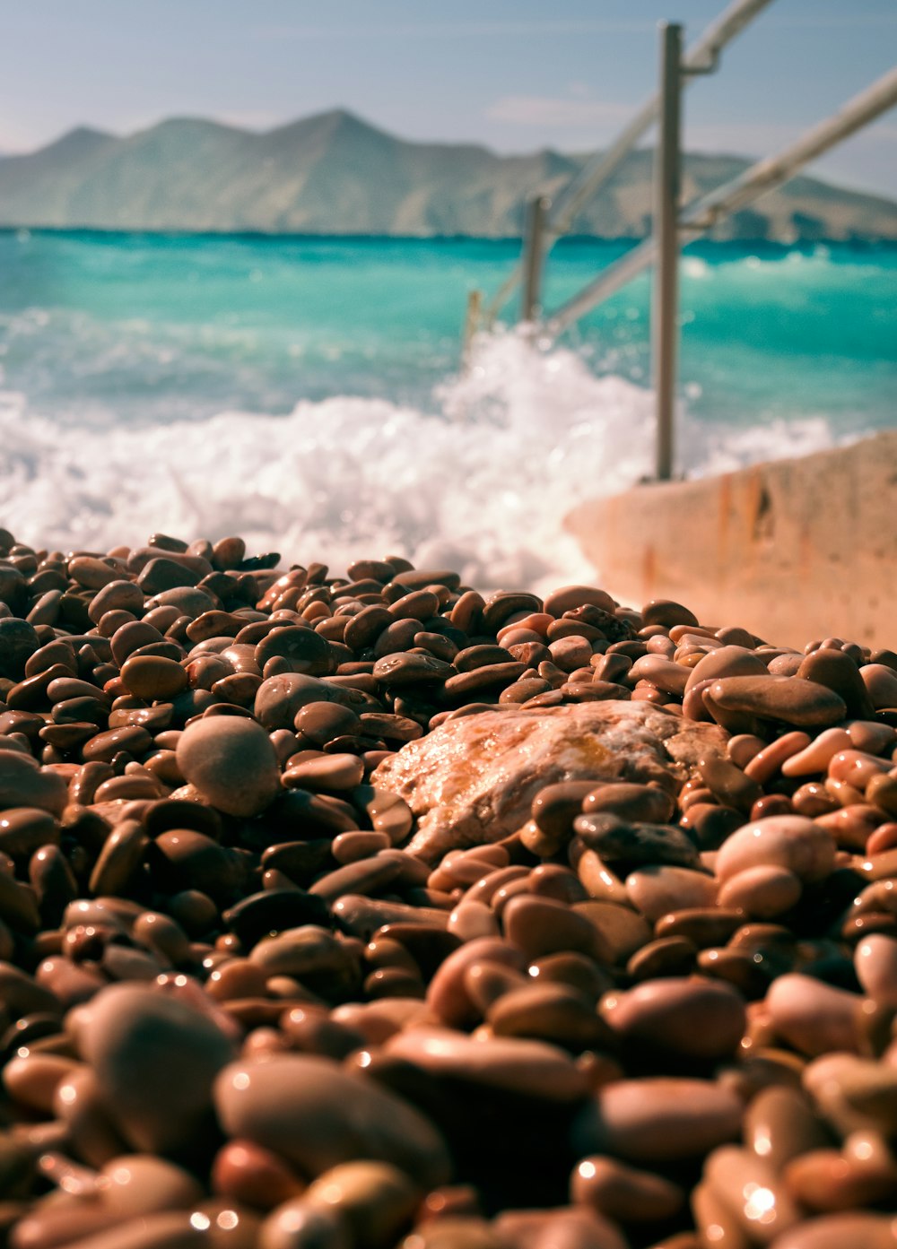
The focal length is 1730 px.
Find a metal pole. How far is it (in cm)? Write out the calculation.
Position in the image: (666, 244)
Endpoints: (662, 480), (670, 22)
Size in pixels = sqrt((670 - 662)^2 + (480 - 22)^2) = 458 px
Physical size ≈ 98.0 cm
Distance = focal length * physical size / size in pixels = 1730 * 98.0 / 458 = 370.2 cm
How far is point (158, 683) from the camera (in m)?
2.485
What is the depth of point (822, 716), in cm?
225.9
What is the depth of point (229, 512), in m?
4.650
